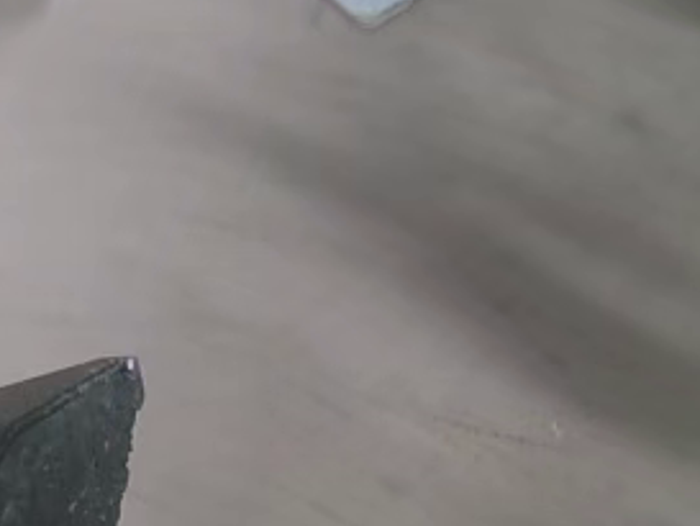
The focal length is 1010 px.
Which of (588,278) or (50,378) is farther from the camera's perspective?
(588,278)

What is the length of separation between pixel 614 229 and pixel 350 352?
0.127 ft

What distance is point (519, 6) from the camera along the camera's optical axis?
0.503 feet

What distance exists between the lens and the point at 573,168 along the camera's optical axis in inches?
5.44

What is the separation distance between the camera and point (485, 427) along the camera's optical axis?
12.1cm

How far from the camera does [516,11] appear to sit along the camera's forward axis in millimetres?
153

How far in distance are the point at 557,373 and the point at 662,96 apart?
4.6cm

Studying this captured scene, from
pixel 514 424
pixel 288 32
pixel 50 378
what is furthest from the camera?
pixel 288 32

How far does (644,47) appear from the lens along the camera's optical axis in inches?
5.78

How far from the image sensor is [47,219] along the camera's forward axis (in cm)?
14.3

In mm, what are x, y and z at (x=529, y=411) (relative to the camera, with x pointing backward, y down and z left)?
(-122, 18, -22)

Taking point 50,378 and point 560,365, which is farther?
point 560,365

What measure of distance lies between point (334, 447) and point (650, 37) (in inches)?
3.02

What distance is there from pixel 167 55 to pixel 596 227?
0.069m

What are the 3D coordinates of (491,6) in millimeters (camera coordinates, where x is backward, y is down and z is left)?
(-154, -39, -21)

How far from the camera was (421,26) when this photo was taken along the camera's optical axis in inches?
6.03

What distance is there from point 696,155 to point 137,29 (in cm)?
8.5

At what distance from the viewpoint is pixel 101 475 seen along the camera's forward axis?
8.9 centimetres

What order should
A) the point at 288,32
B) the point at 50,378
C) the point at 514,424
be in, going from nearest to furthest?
the point at 50,378 < the point at 514,424 < the point at 288,32

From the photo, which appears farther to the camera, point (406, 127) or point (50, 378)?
point (406, 127)

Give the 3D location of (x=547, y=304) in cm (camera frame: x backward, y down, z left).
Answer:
(-12.9, 0.5, -2.5)

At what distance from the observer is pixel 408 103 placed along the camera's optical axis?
0.481 feet

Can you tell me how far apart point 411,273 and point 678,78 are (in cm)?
4.9
